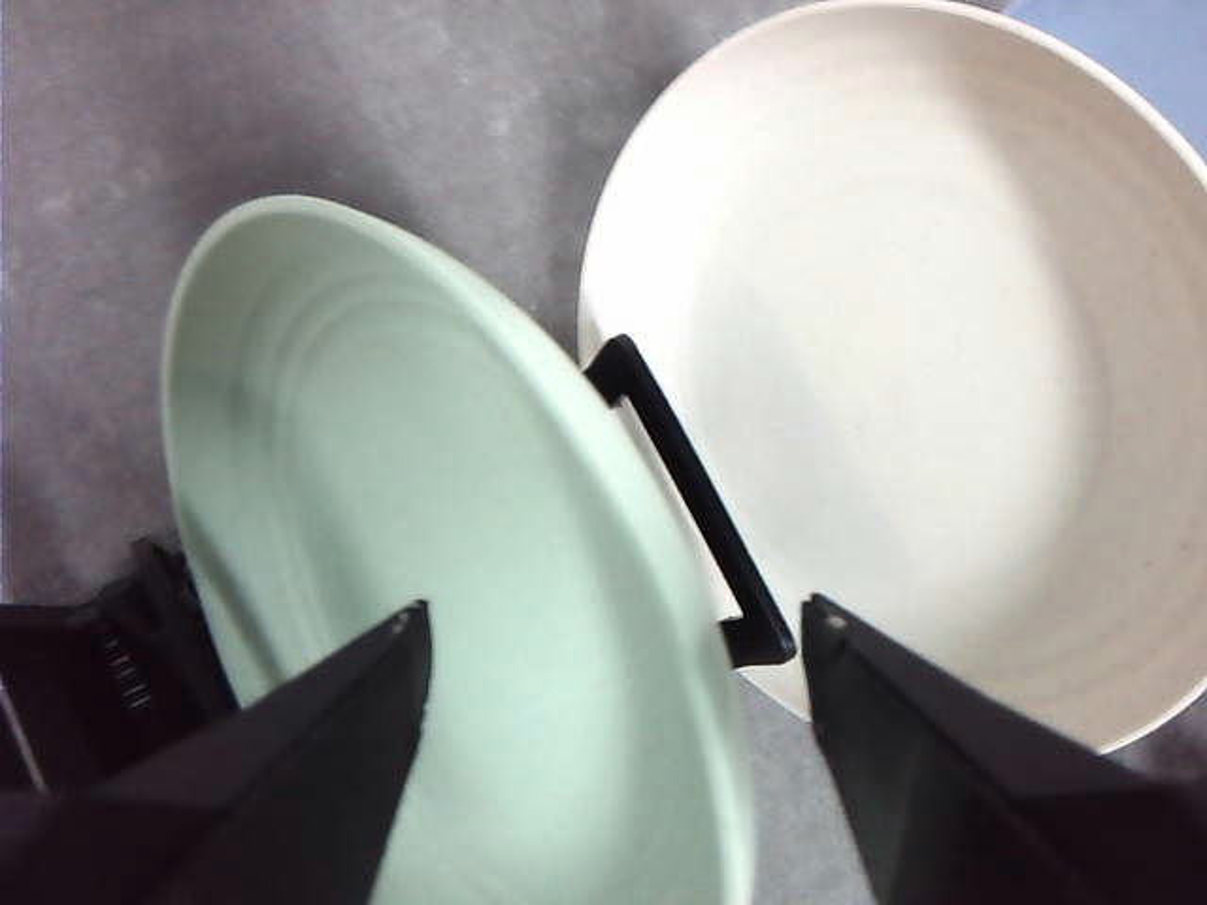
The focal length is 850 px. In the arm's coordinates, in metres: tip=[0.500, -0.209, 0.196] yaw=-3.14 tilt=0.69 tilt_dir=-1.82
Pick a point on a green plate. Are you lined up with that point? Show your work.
Green plate: at (387, 444)
Spot straight below the gripper: (577, 648)
Error right in the picture ≈ -0.041 m
Error up in the picture ≈ 0.048 m
Picture right, in the arm's axes = (cos(yaw), sin(yaw)) = (cos(-3.14), sin(-3.14)) = (-1.000, -0.002)
Picture up, in the arm's axes = (-sin(yaw), cos(yaw)) = (0.002, -1.000)
Move = error right × picture right + error up × picture up = -0.041 × (-1.000, -0.002) + 0.048 × (0.002, -1.000) = (0.041, -0.048) m
Goal = tip + move = (0.500, -0.209) + (0.041, -0.048) = (0.541, -0.257) m
Length of the move = √(0.041² + (-0.048)²) = 0.063 m
Lined up (within 0.02 m)? 0.063 ≥ 0.02, so no
